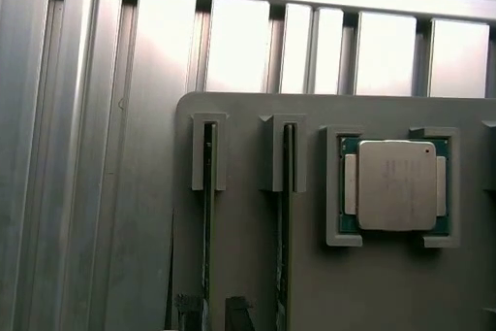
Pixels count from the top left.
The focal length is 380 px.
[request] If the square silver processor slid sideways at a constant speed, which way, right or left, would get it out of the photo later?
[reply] left
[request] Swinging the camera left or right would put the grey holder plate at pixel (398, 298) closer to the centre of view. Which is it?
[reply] right
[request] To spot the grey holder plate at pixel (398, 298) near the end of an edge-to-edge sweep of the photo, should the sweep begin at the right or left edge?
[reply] left
